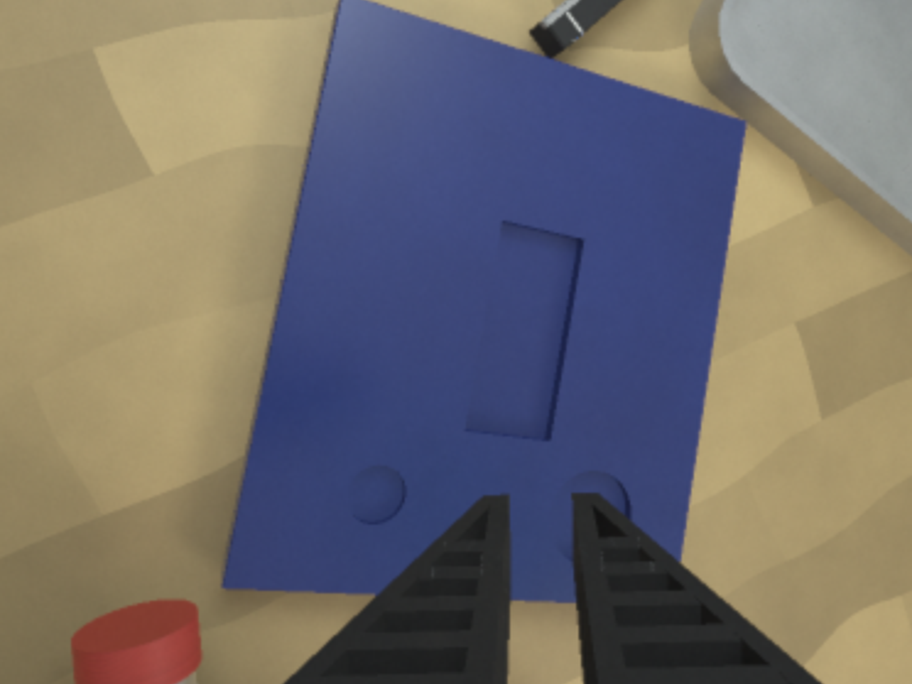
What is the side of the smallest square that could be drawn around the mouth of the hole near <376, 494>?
1.9 cm

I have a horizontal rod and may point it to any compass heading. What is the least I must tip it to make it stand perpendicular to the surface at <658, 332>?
90 degrees

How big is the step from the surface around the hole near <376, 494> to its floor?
0.3 cm

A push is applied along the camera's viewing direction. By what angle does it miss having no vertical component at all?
73 degrees

